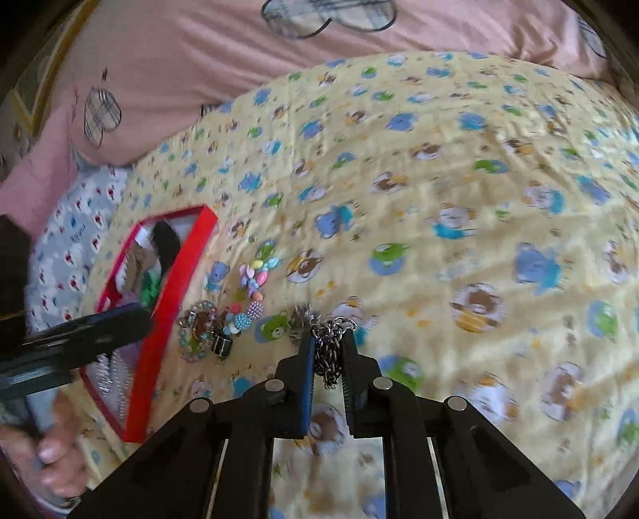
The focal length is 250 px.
1. Camera distance of pixel (527, 258), in millimetres?
Its depth is about 110 mm.
2. Tell me the distance from the viewpoint to pixel (171, 117). Answer in millimetres.
383 mm, roughly.
3. What is the distance between the camera and pixel (483, 225), in millimetres?
It's about 135 mm away.
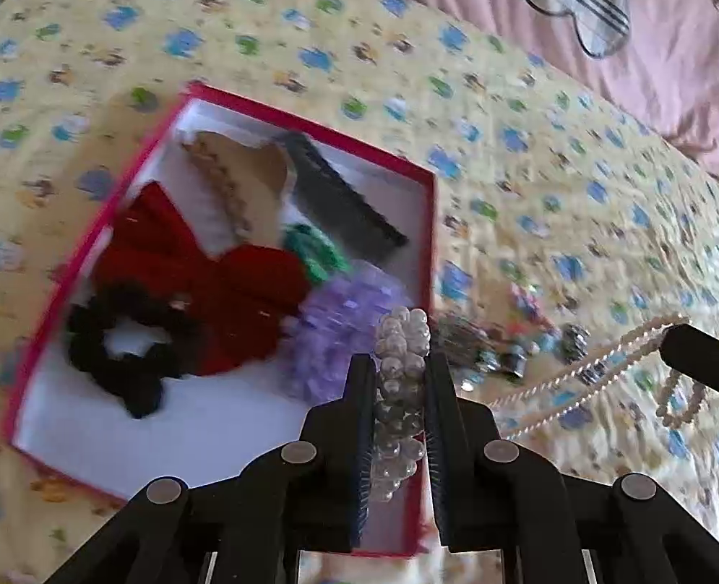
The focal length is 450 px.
4. Camera distance of pixel (441, 380), in millimetres?
Its depth is about 108 mm.
5. Tell me the distance from the viewpoint to pixel (570, 355). Answer in millimetres.
328 mm, roughly.
6. What is the distance between the camera and pixel (716, 301), in millimetres?
It's about 433 mm away.
